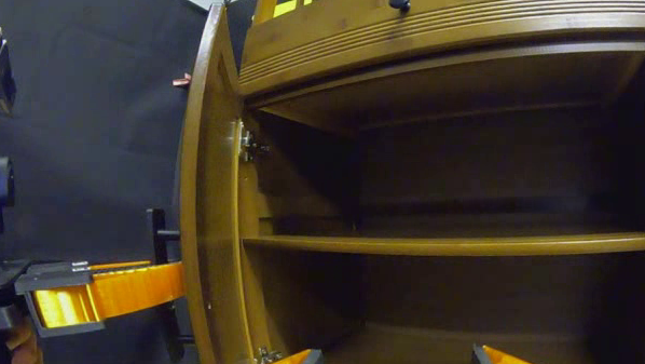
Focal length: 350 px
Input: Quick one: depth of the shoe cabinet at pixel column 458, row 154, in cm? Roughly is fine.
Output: 66cm
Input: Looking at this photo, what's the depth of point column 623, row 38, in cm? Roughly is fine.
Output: 21cm
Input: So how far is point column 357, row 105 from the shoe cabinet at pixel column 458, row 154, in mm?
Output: 258mm
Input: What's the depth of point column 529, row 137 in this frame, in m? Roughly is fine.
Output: 0.57m
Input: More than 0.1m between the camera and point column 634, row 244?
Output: Yes
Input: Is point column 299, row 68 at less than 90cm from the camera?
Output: Yes
